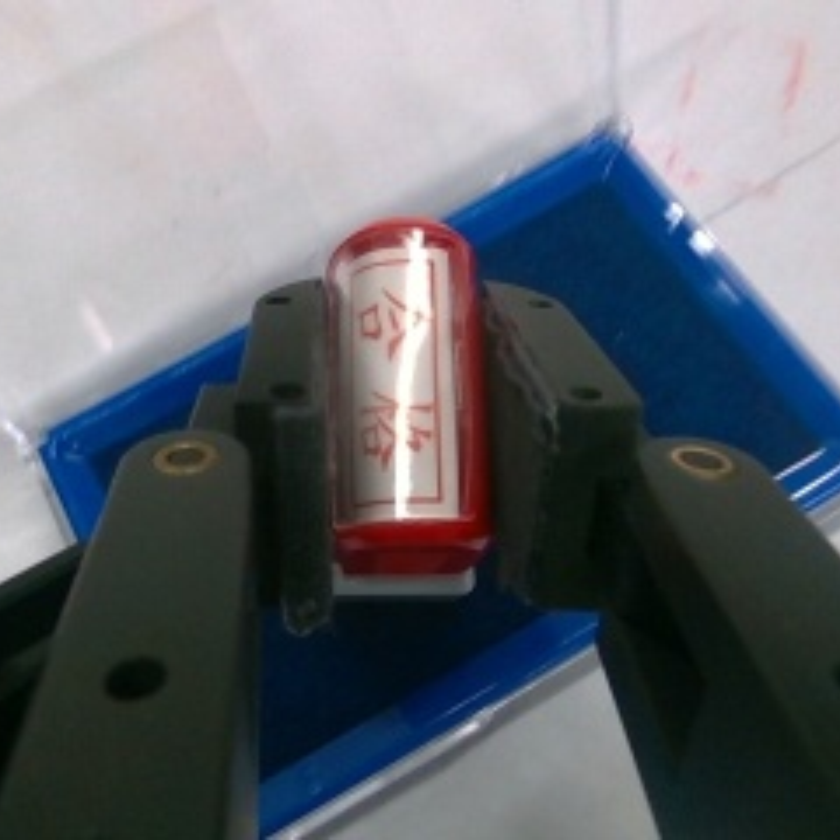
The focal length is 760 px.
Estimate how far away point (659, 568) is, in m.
0.072
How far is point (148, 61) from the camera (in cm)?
19.4
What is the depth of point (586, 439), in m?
0.083
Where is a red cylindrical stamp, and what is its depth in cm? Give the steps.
Position in the image: (407, 449)
Edge pixels: (399, 221), (413, 571)
Span in the image = √((413 - 399)² + (571 - 221)²) = 350 px
Actual span ≈ 5.0 cm
Depth = focal length × actual span / span in the image = 760 × 5.0 / 350 = 10.9 cm
